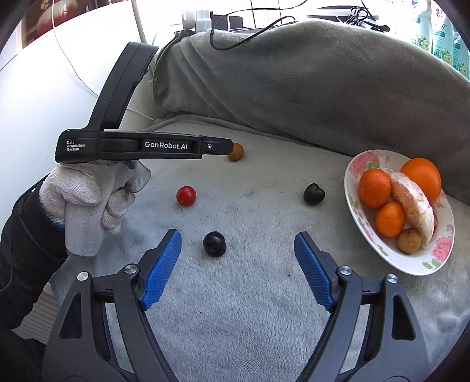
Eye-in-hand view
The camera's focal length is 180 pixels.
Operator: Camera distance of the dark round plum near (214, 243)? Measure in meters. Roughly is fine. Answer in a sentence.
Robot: The dark round plum near (214, 243) appears at a camera distance of 0.16 m.
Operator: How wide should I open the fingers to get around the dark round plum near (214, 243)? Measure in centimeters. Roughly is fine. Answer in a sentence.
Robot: The true width of the dark round plum near (214, 243) is 2 cm.
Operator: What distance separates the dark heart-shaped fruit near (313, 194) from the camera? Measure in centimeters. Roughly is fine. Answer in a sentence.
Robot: The distance between the lens and the dark heart-shaped fruit near (313, 194) is 19 cm.
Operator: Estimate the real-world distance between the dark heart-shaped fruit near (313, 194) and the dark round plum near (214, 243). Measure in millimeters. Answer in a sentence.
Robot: The distance separating the dark heart-shaped fruit near (313, 194) and the dark round plum near (214, 243) is roughly 116 mm.
